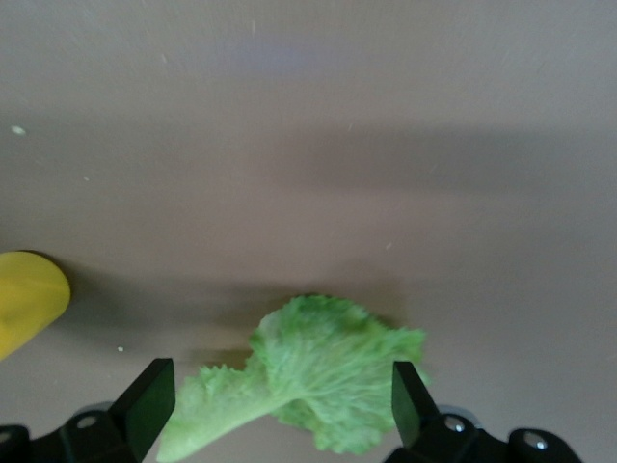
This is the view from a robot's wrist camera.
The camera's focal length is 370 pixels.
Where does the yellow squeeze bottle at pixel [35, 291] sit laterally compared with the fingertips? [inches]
From here, 5 inches to the left.
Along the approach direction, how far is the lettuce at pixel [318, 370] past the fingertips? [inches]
Around 2 inches to go.
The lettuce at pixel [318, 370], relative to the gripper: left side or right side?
Going by the photo, right.
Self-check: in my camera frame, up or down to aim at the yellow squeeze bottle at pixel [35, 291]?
Up, as the camera sees it.
